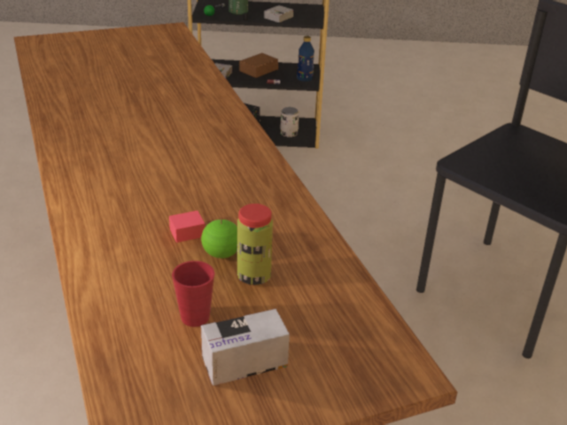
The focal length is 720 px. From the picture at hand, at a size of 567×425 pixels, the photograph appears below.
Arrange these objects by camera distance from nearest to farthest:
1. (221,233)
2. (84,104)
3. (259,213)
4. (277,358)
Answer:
(277,358)
(259,213)
(221,233)
(84,104)

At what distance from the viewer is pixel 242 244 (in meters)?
1.23

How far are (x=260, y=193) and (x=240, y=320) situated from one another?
1.555 feet

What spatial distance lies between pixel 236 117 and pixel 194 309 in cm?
77.0

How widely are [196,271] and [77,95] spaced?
90.1cm

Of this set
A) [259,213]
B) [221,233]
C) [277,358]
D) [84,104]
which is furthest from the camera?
[84,104]

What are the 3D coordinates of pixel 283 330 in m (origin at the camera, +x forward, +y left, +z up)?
(1.083, 0.001, -0.178)

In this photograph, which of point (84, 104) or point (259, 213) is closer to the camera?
point (259, 213)

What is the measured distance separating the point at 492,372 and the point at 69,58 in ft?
4.89

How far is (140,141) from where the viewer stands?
169.6cm

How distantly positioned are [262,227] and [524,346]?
113.9 centimetres

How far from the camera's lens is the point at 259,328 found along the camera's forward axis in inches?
42.77

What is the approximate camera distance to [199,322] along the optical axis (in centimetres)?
118.0

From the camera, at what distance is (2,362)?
195.3 centimetres

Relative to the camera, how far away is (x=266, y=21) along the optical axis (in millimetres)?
2723

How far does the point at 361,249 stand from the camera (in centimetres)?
243.0

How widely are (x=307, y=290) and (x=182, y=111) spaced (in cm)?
75.2

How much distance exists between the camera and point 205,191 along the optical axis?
152.5 centimetres

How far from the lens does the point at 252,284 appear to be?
4.161ft

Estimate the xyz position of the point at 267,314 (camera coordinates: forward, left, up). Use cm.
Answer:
(111.1, 2.5, -15.8)

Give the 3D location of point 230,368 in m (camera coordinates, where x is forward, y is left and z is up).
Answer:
(1.074, 0.079, -0.233)

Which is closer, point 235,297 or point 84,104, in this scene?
point 235,297
